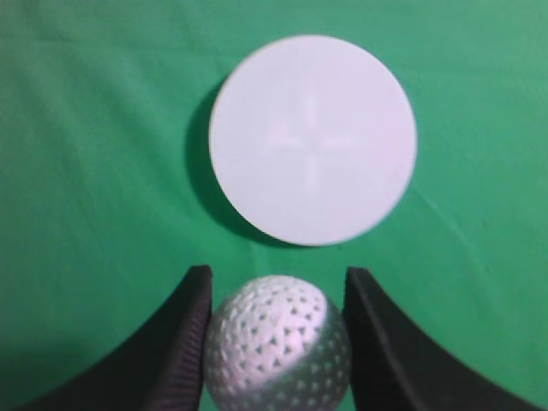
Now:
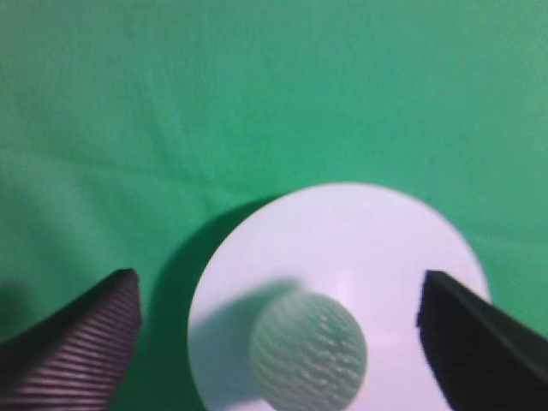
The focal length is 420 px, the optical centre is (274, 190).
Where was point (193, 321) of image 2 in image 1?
[210, 136]
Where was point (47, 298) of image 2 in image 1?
[115, 141]
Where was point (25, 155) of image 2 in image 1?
[99, 46]
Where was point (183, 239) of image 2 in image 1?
[204, 93]
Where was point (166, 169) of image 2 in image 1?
[191, 46]
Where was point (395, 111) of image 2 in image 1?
out of view
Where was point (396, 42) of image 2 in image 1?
out of view
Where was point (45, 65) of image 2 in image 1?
out of view
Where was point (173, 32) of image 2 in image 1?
out of view
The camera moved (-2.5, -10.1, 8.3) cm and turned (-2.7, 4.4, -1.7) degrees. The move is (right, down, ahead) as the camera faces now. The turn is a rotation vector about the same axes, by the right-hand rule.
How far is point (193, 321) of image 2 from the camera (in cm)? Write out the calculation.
Same point in image 1: (210, 136)
Lens distortion: small
Corrected for the turn = (210, 136) rotated by (2.7, -4.4, 1.7) degrees = (178, 112)
Shift in y = 112 − 321 = -209 px
Pixels from centre = 112 − 190 = -78 px
Depth = (focal length × move down − pixels from centre × move ahead) ÷ shift = (420 × (-10.1) − (-78) × 8.3) ÷ (-209) = (-4242 − (-647.4)) ÷ (-209) = -3594.6 ÷ (-209) = 17.2 cm
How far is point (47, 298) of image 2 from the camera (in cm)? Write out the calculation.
Same point in image 1: (115, 141)
Lens distortion: small
Corrected for the turn = (115, 141) rotated by (2.7, -4.4, 1.7) degrees = (78, 113)
Shift in y = 113 − 298 = -185 px
Pixels from centre = 113 − 190 = -77 px
Depth = (focal length × move down − pixels from centre × move ahead) ÷ shift = (420 × (-10.1) − (-77) × 8.3) ÷ (-185) = (-4242 − (-639.1)) ÷ (-185) = -3602.9 ÷ (-185) = 19.5 cm
